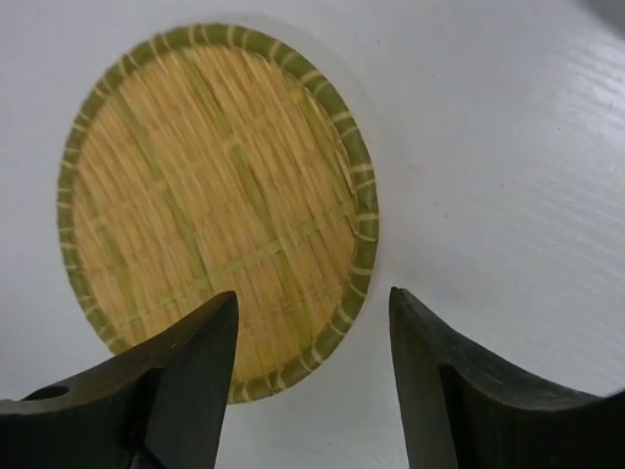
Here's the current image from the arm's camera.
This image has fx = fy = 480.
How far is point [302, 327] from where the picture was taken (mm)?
Around 221 millimeters.

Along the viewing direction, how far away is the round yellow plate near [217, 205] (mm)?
Around 239 millimeters.

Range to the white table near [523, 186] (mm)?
Around 188 millimeters.

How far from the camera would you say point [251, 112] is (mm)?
Around 225 millimeters.

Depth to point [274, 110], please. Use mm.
Around 219 millimeters.

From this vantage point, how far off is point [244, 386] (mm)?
Around 231 millimeters.

